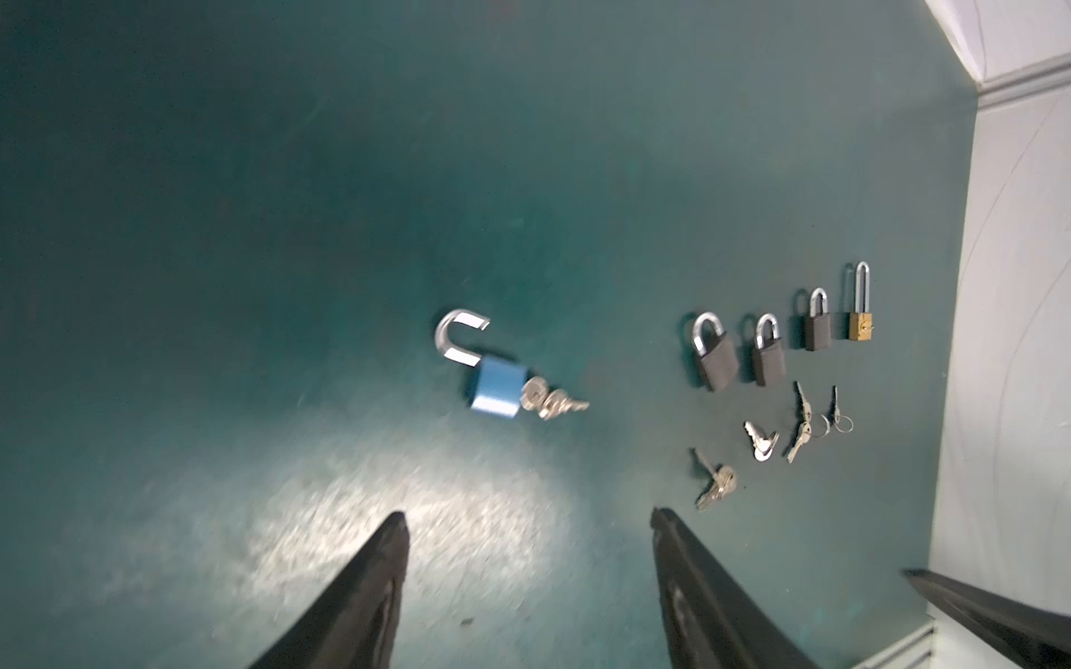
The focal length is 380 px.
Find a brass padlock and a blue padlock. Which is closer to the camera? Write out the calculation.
Brass padlock: pixel (860, 326), depth ~ 36.5 cm
Blue padlock: pixel (500, 374), depth ~ 18.2 cm
Depths: 18.2 < 36.5
Closer: blue padlock
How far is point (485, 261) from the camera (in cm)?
18.7
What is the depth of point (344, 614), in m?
0.063
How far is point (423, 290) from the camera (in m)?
0.173
